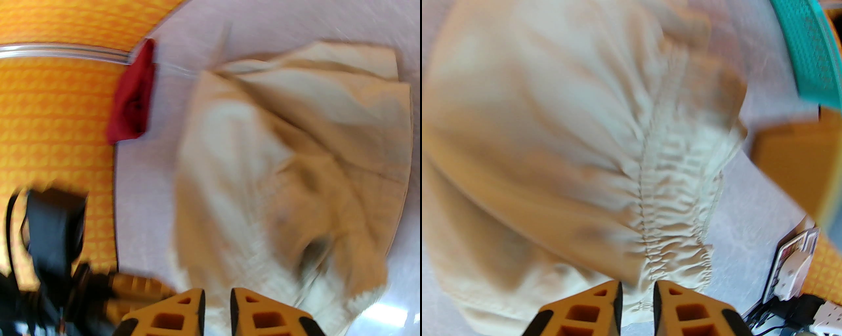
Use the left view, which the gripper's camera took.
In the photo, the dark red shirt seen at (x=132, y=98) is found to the left of the gripper.
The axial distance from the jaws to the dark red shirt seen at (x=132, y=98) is 36.4 centimeters.
